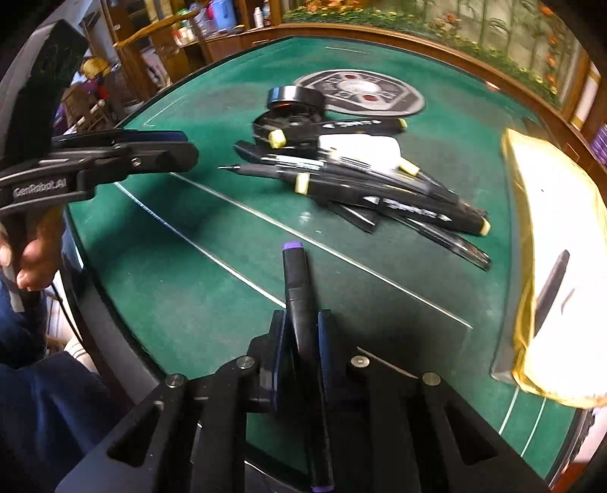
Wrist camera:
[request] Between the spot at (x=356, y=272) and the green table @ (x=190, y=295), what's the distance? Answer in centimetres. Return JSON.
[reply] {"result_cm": 11.1}
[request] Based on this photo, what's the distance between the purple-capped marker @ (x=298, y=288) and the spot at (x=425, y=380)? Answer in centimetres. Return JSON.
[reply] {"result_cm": 8.1}
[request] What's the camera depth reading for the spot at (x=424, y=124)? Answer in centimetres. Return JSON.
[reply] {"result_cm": 21.9}
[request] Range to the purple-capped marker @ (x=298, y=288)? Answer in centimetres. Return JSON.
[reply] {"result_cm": 12.5}
